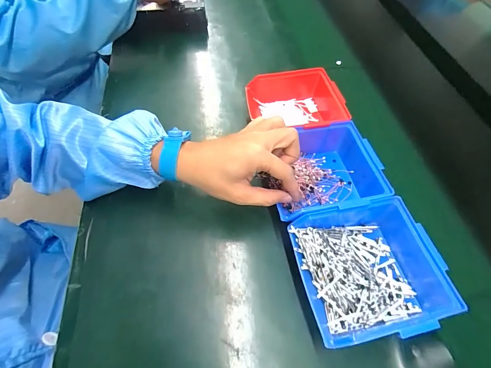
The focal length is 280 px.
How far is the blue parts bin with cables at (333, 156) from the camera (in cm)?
37.9
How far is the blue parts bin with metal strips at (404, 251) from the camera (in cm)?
30.7
